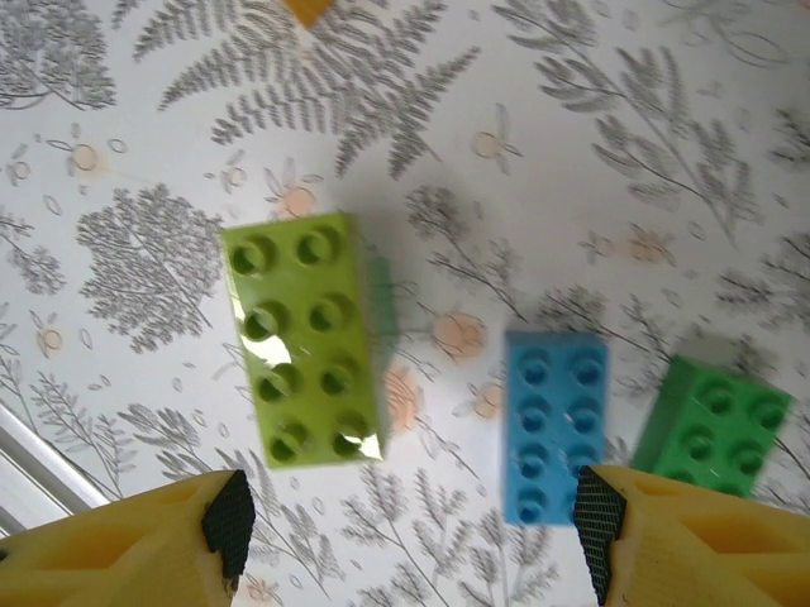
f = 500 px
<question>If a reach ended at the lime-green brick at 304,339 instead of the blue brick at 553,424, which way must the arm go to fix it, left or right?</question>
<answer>right</answer>
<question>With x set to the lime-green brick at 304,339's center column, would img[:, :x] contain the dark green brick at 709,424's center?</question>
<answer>no</answer>
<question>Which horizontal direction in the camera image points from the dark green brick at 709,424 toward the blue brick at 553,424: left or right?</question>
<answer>left</answer>
